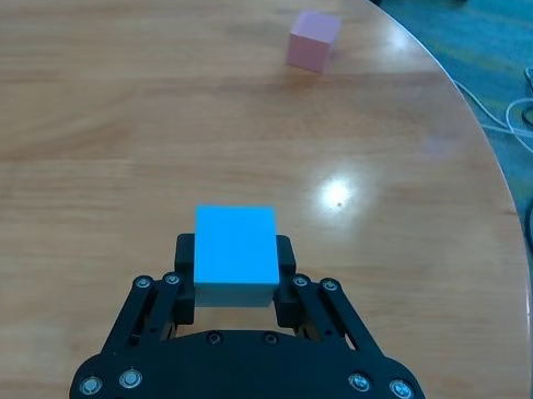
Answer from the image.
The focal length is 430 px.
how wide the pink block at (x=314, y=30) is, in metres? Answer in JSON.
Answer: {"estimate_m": 0.032}
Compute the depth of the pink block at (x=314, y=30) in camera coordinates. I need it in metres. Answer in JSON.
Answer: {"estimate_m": 0.313}
